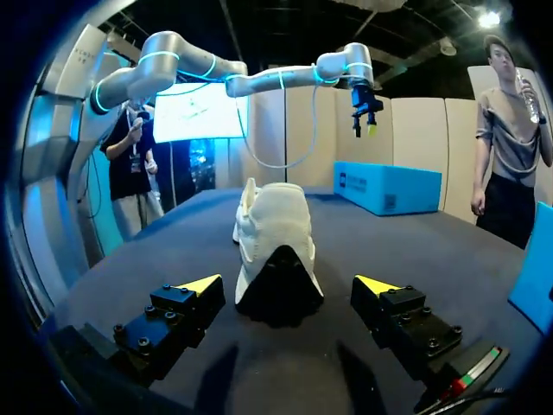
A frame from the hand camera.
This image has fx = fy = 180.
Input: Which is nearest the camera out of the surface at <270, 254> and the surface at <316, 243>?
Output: the surface at <270, 254>
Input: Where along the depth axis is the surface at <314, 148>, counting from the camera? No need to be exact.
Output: ~1.9 metres
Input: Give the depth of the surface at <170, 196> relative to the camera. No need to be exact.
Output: ~1.7 metres
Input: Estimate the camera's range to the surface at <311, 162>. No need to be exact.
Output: ~2.0 metres
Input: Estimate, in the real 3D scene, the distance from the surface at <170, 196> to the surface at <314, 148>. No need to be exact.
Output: ~1.7 metres
